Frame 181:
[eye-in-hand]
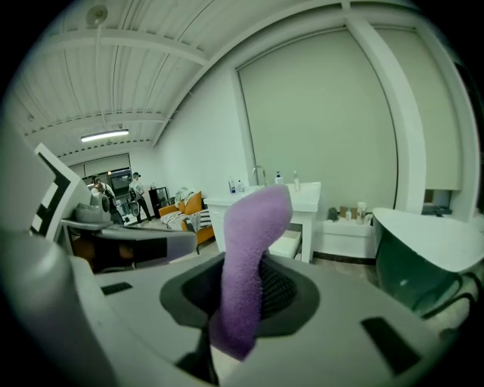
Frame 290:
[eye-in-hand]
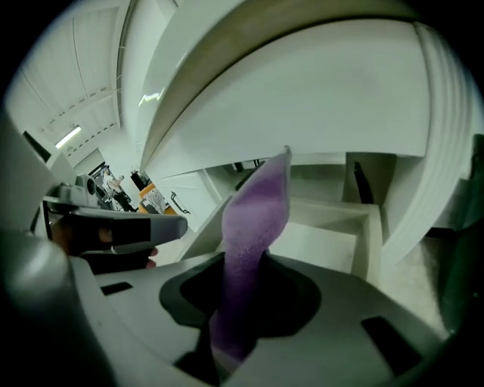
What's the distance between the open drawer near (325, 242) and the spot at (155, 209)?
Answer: I'd say 3.7 ft.
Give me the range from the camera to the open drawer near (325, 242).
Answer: Estimated at 0.5 ft.
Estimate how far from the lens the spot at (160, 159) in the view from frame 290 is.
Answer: Maybe 0.9 ft.
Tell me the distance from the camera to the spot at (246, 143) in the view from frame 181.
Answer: Around 4.2 ft.
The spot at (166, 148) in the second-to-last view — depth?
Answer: Around 9.1 ft.
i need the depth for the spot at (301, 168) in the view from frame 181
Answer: I'd say 3.6 ft.
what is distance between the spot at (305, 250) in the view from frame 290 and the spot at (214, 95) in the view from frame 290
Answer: Looks like 0.7 ft.
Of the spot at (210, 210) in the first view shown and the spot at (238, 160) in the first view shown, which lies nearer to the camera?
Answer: The spot at (210, 210) in the first view shown is closest.
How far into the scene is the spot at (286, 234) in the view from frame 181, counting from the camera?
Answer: 2.3 ft from the camera.
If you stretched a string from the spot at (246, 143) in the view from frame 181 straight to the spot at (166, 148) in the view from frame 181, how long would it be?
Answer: Looks like 9.0 ft.
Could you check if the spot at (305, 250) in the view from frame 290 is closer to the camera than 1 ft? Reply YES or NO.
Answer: YES.
